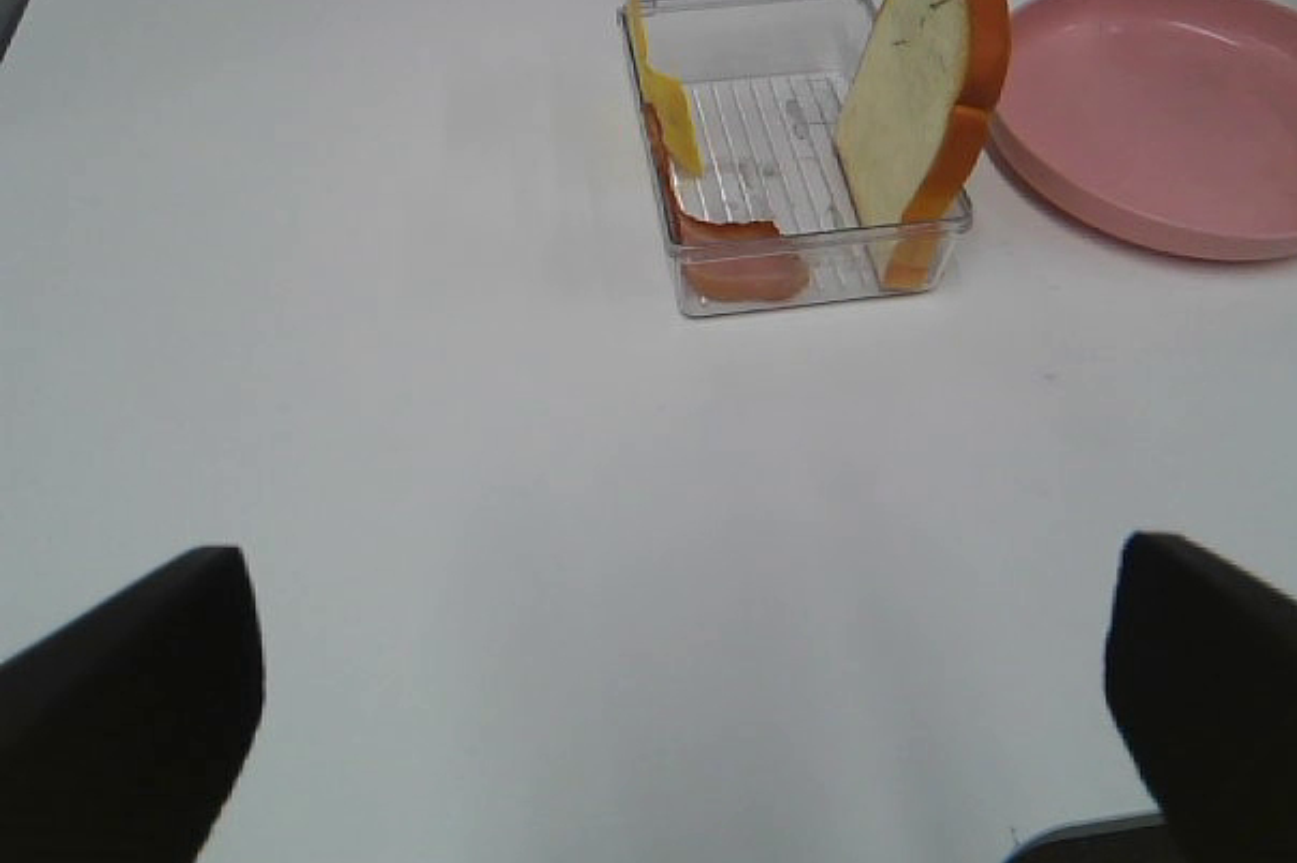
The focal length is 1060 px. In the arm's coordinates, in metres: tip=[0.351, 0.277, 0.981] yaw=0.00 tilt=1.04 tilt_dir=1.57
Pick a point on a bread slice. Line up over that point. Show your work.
Bread slice: pixel (928, 71)
Where the gripper would land: below the image
Error right in the image ≈ 0.107 m
Error up in the image ≈ 0.312 m
Image right, in the arm's axes = (cos(yaw), sin(yaw)) = (cos(0.00), sin(0.00)) = (1.000, 0.000)
Image up, in the arm's axes = (-sin(yaw), cos(yaw)) = (0.000, 1.000)
Move = error right × image right + error up × image up = 0.107 × (1.000, 0.000) + 0.312 × (0.000, 1.000) = (0.107, 0.312) m
New position = tip + move = (0.351, 0.277) + (0.107, 0.312) = (0.458, 0.589) m
Distance to move = √(0.107² + 0.312²) = 0.330 m
Lined up before the move (within 0.02 m)? 0.330 ≥ 0.02, so no
